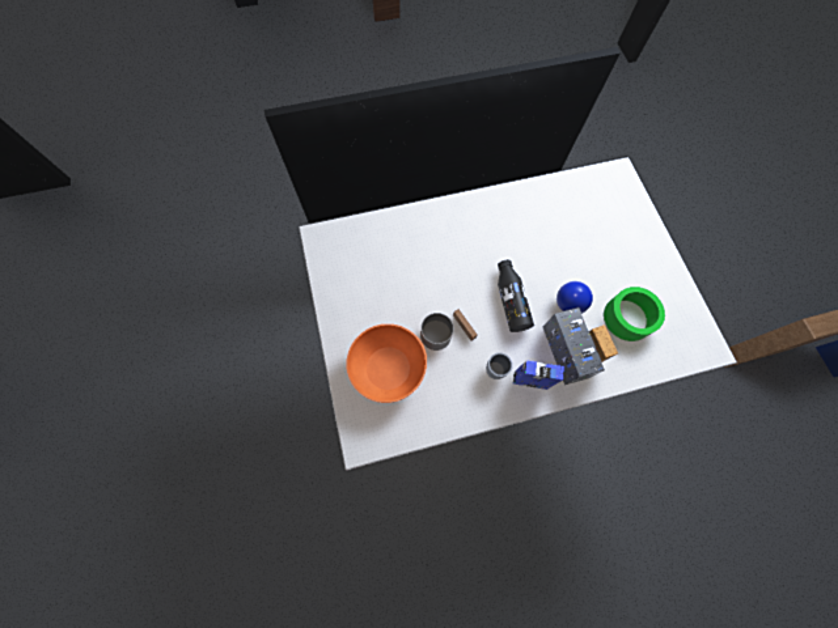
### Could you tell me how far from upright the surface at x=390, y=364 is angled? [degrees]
90

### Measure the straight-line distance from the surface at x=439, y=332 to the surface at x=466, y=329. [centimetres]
5.6

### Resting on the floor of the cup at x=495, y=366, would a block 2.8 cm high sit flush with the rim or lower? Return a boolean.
True

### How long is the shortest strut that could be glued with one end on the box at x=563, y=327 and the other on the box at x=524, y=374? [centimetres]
2.7

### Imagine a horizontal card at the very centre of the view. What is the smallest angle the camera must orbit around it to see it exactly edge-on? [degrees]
70

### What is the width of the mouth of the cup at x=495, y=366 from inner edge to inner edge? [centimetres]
4.0

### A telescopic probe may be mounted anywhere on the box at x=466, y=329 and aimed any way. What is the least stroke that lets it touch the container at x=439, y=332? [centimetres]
2.0

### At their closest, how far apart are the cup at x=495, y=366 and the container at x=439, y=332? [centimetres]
8.0

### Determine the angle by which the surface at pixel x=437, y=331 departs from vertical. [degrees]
90

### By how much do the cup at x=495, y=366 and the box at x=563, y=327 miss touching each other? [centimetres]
9.8

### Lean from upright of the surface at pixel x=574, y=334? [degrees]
90

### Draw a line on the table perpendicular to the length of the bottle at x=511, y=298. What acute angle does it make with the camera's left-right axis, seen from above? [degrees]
13

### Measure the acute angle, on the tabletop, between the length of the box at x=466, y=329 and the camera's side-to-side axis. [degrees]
57

